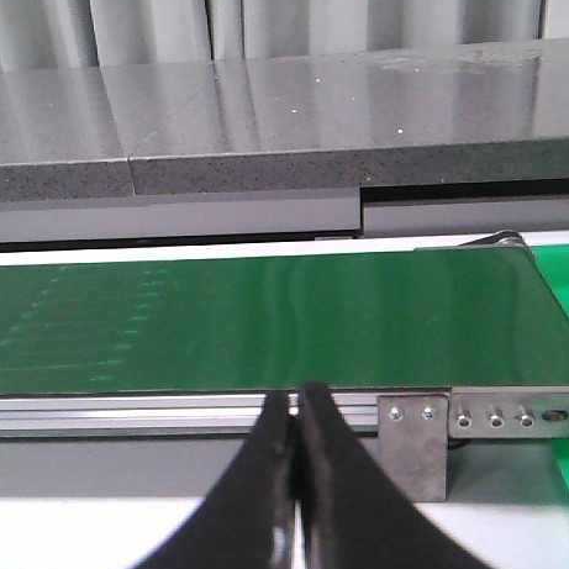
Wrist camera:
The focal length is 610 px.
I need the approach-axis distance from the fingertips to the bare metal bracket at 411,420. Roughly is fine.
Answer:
about 16 centimetres
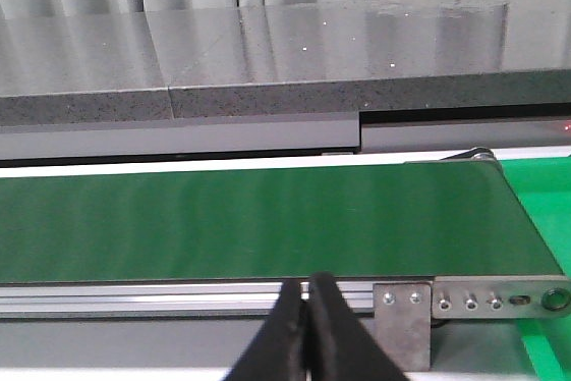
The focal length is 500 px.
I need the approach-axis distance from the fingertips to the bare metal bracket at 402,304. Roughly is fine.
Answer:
about 15 centimetres
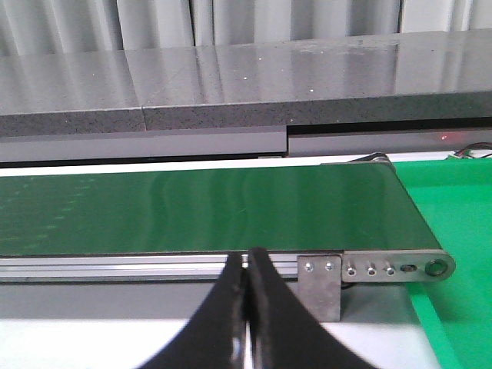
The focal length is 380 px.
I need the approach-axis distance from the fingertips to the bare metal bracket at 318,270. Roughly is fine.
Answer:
about 15 centimetres
